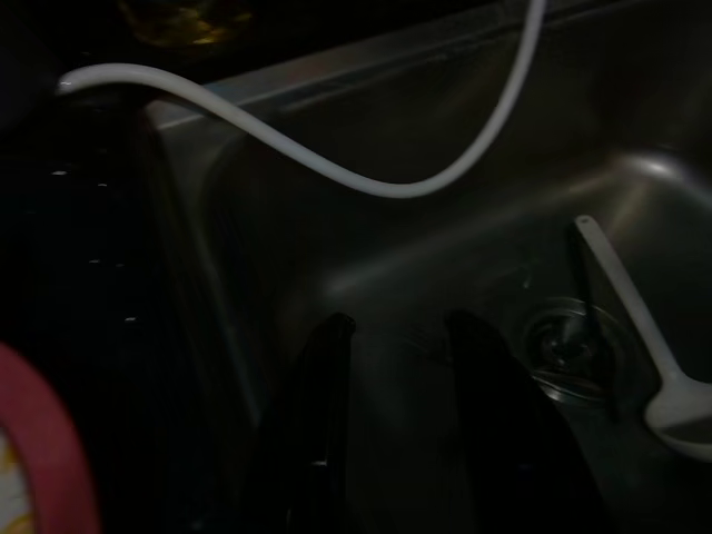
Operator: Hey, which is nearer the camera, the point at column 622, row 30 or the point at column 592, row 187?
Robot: the point at column 622, row 30
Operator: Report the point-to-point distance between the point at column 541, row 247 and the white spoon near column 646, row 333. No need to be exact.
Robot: about 11 cm
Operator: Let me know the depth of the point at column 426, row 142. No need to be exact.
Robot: about 35 cm
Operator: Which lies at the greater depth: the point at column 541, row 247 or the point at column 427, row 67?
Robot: the point at column 541, row 247
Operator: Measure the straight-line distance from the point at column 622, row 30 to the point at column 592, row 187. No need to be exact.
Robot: about 15 cm
